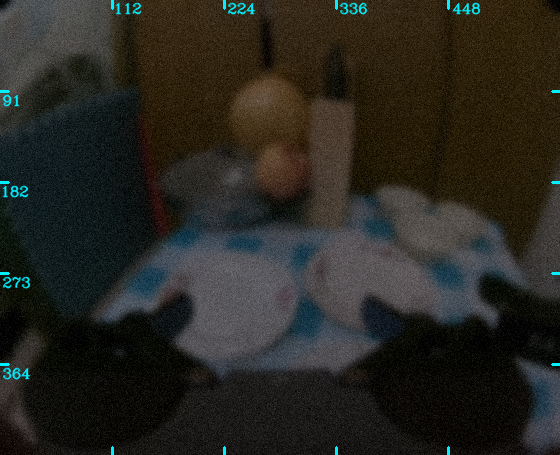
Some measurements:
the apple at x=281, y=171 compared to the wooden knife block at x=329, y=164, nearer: the apple
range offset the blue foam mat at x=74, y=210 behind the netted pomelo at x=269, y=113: 0.15 m
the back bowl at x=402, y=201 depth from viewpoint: 0.50 m
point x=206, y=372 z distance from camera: 0.06 m
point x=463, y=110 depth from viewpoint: 0.39 m
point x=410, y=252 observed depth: 0.36 m
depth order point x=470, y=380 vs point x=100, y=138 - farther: point x=100, y=138
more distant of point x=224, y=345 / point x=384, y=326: point x=224, y=345
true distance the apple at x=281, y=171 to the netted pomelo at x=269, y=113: 0.12 m
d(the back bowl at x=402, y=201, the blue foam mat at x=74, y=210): 0.80 m
